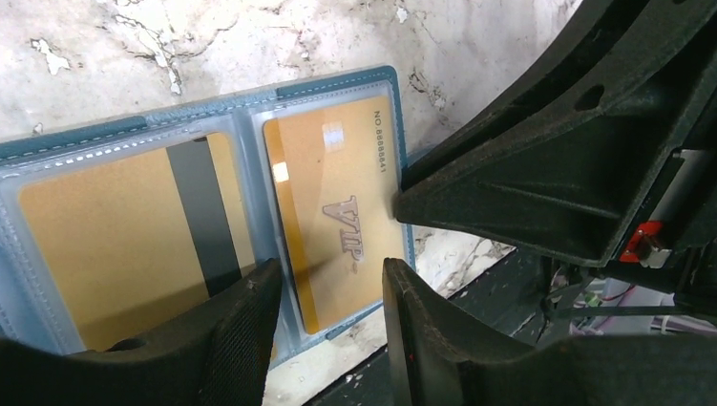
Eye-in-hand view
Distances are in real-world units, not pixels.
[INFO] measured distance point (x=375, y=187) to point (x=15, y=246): 12 centimetres
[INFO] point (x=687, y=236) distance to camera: 14 centimetres
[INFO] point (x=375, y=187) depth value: 18 centimetres
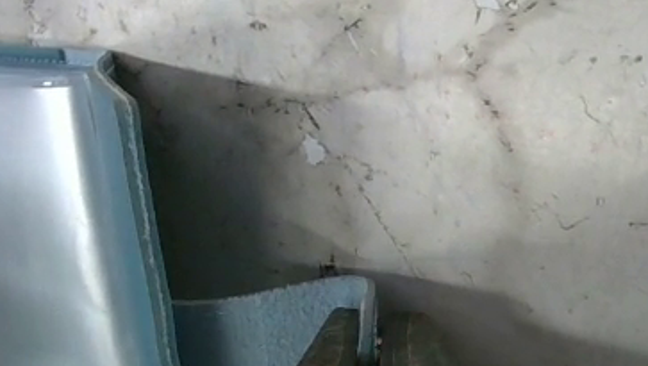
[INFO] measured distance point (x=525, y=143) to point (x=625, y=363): 4 centimetres
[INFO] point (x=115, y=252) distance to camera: 19 centimetres
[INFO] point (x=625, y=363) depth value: 12 centimetres
